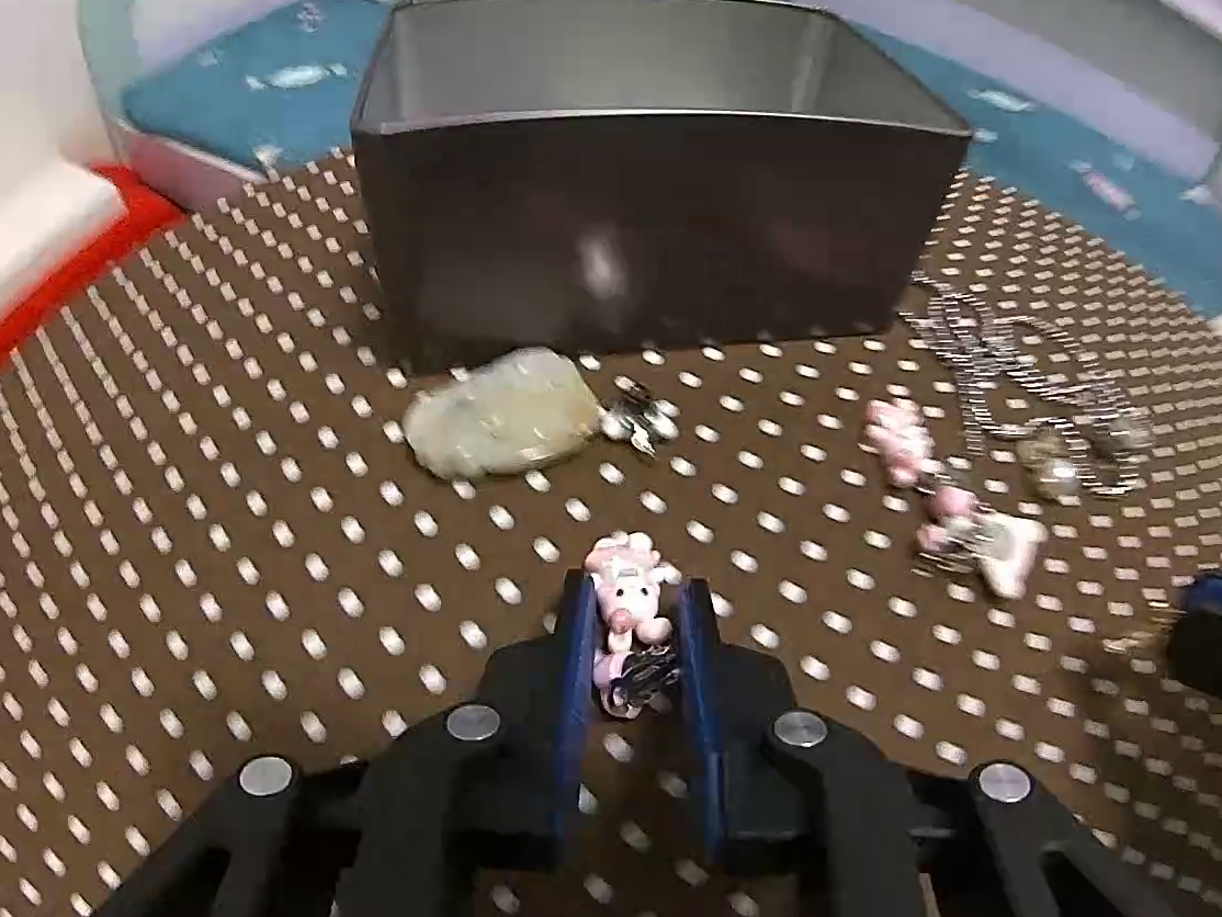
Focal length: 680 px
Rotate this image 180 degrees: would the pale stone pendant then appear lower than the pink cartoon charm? Yes
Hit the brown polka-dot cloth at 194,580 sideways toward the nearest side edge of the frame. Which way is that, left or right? Left
